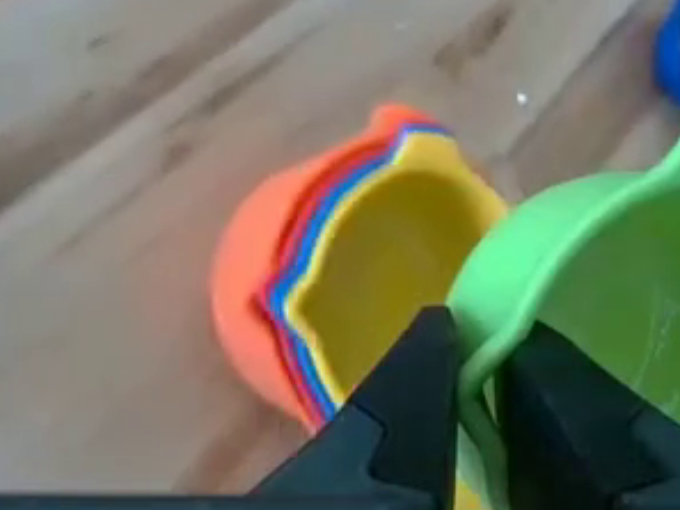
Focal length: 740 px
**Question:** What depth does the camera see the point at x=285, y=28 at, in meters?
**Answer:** approx. 0.241 m

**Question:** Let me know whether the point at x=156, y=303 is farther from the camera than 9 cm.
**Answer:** yes

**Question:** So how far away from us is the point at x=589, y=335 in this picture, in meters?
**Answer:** approx. 0.134 m

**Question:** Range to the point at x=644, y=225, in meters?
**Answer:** approx. 0.127 m

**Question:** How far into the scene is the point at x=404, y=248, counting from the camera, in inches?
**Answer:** approx. 8.3 in

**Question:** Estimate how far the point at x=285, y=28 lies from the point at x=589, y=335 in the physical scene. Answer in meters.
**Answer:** approx. 0.153 m

